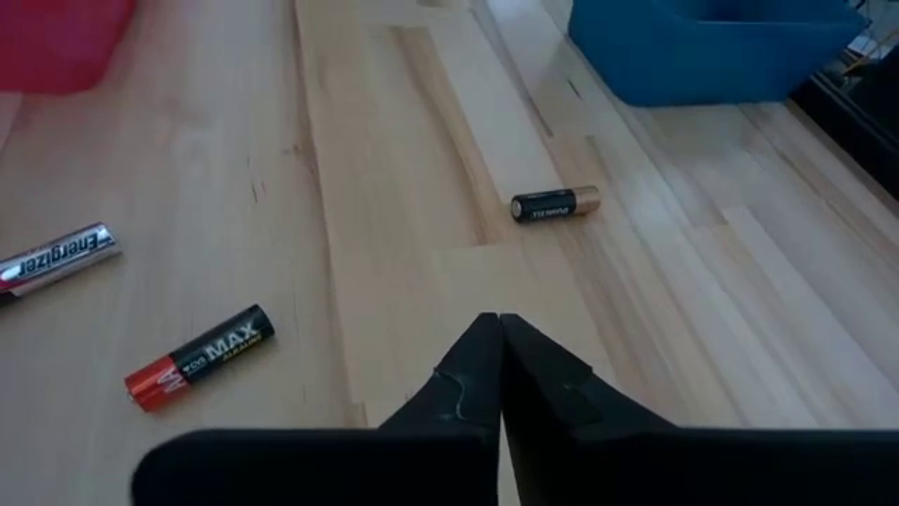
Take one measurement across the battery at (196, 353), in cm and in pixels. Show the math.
Real size ~ 1.3 cm
Edges: (190, 342), (208, 374)
Size in the image = sqrt((208 - 190)**2 + (374 - 342)**2) = 37 px
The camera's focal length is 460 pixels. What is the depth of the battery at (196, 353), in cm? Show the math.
Distance = focal length * real size / size in the image = 460 * 1.3 / 37 = 16.2 cm
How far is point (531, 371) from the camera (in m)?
0.074
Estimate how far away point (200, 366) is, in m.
0.160
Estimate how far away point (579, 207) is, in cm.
24.3
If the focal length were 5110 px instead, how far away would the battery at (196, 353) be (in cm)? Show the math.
Distance = focal length * real size / size in the image = 5110 * 1.3 / 37 = 179.5 cm
